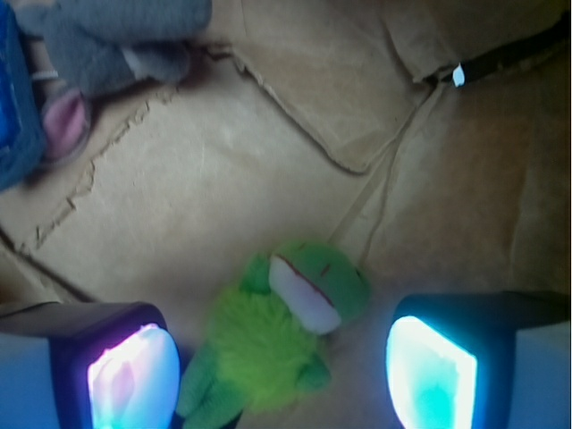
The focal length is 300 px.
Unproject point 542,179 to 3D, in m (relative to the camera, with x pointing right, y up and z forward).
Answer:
(0.070, 0.010, 0.070)

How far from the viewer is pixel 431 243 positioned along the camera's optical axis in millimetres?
104

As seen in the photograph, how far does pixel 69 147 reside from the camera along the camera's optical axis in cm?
10.0

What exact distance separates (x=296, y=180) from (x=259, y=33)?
2.38 inches

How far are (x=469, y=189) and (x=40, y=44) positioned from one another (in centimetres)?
16.1

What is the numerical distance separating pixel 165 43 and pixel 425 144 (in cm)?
10.1

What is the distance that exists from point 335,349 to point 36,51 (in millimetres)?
156

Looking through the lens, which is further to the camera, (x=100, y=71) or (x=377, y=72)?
(x=377, y=72)

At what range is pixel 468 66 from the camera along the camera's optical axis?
101 millimetres

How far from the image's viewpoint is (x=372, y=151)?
0.123 metres

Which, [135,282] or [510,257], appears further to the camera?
[135,282]

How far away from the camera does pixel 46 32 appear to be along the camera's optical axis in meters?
0.083

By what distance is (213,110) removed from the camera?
0.369 feet

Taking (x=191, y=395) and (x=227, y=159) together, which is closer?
(x=191, y=395)

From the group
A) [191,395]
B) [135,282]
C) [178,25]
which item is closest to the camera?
[178,25]

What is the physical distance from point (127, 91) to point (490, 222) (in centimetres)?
13.0

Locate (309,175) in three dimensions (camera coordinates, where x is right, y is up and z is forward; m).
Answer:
(0.015, 0.018, 0.121)

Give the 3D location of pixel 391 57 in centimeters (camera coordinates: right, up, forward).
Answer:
(5.2, 7.0, 12.4)

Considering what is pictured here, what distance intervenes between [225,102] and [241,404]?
4.18 inches

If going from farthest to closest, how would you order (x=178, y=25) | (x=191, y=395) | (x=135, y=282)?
1. (x=135, y=282)
2. (x=191, y=395)
3. (x=178, y=25)

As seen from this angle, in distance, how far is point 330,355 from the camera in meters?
0.104

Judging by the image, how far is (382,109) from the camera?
0.123 metres

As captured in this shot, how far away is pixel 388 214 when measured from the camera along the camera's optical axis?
12.4 centimetres
